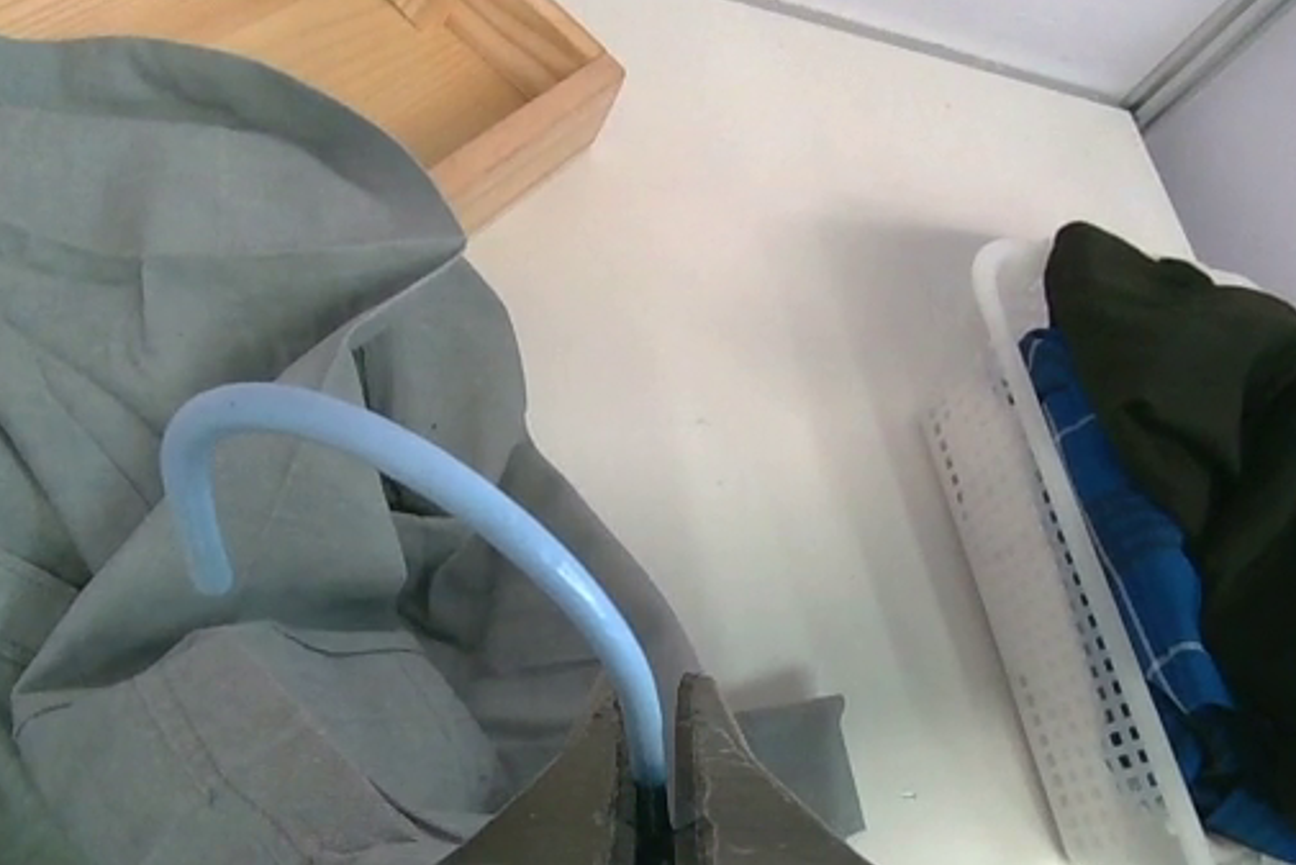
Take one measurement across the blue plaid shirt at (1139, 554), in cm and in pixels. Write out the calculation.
True span ≈ 26.2 cm
Opposite edges: (1043, 331), (1267, 852)
Apparent span = √((1267 - 1043)² + (852 - 331)²) = 567 px
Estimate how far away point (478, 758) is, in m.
0.337
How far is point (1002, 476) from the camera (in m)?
0.506
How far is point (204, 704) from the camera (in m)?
0.272
